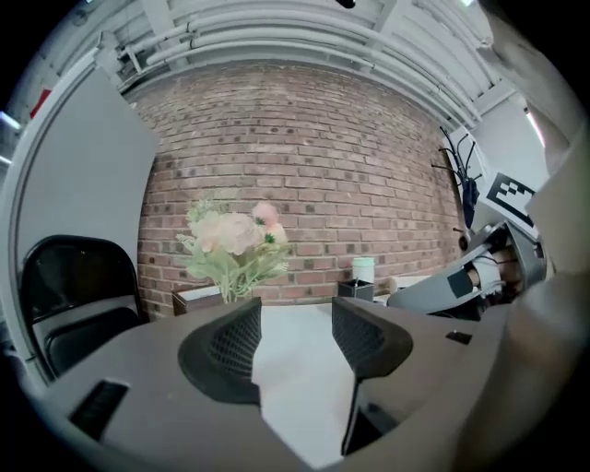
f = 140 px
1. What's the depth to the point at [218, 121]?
About 0.586 metres.
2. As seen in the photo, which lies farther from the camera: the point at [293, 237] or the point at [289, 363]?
The point at [293, 237].
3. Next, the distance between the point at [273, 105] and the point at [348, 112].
About 0.485 metres.
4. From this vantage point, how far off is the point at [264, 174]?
About 0.591 metres.
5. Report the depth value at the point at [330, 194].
About 0.624 metres.
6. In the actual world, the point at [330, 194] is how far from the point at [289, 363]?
About 0.628 metres.
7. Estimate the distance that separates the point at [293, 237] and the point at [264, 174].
About 0.312 metres.
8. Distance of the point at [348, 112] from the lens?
About 0.708 metres.
